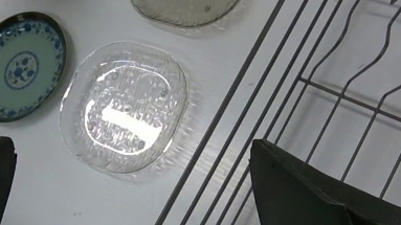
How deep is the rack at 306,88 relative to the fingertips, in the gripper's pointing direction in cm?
17.7 cm.
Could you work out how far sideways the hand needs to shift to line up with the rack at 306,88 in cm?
15.7 cm right.
